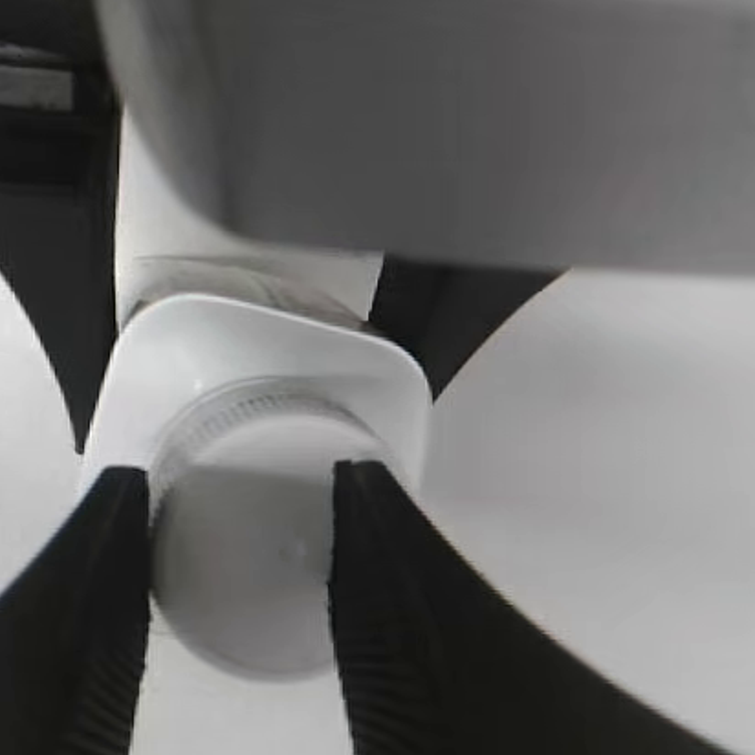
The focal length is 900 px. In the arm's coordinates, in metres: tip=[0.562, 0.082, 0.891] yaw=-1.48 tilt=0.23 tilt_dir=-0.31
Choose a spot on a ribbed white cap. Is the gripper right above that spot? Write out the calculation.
Ribbed white cap: at (240, 536)
Going straight down, the gripper lands at: (244, 534)
Offset right in the image ≈ -0.002 m
Offset up in the image ≈ 0.003 m
Image right, in the arm's axes = (cos(yaw), sin(yaw)) = (cos(-1.48), sin(-1.48)) = (0.091, -0.996)
Image up, in the arm's axes = (-sin(yaw), cos(yaw)) = (0.996, 0.091)
Move = offset right * image right + offset up * image up = -0.002 * (0.091, -0.996) + 0.003 * (0.996, 0.091) = (0.003, 0.002) m
Target = tip + move = (0.562, 0.082) + (0.003, 0.002) = (0.565, 0.084) m
Distance to move = sqrt(0.003^2 + 0.002^2) = 0.004 m
Lined up (within 0.02 m)? 0.004 < 0.02, so yes
